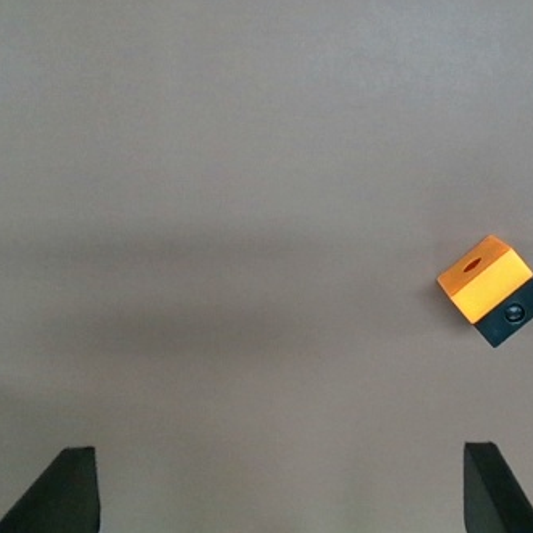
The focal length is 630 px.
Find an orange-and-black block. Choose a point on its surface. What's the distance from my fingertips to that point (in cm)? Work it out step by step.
Where the fingertips would meet: pixel (281, 454), depth ≈ 16.4 cm
Orange-and-black block: pixel (496, 290), depth ≈ 56.9 cm
Ahead = object depth - fingertip depth = 56.9 - 16.4 = 40.5 cm
Right of the fingertips ≈ 17.0 cm
Down from the fingertips ≈ -0.3 cm
Distance = √(ahead² + right² + down²) = √(40.5² + 17.0² + (-0.3)²) = 43.9 cm
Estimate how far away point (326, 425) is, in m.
0.674
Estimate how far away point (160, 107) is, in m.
0.616
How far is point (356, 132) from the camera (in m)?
0.620
